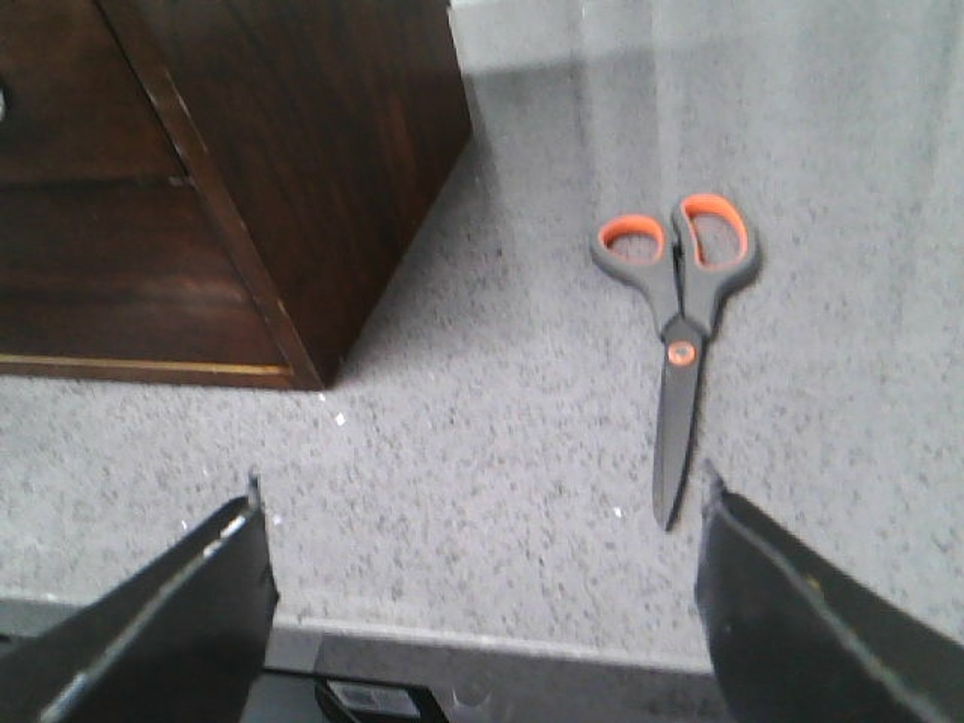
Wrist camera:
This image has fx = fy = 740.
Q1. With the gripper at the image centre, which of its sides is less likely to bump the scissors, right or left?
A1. Left

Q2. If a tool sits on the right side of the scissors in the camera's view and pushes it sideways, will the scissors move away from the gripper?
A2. No

